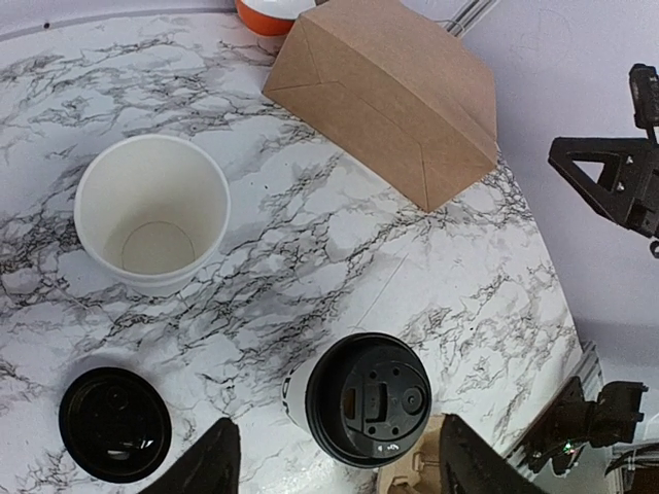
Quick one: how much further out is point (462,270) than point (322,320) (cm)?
10.5 cm

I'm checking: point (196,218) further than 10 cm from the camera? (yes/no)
yes

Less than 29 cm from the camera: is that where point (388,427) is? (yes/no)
yes

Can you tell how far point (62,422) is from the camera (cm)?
18.1 cm

